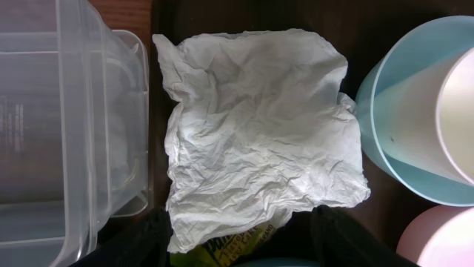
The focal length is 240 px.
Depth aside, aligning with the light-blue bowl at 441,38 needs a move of 139 millimetres right and 59 millimetres up.
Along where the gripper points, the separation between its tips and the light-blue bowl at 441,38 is 104 millimetres.
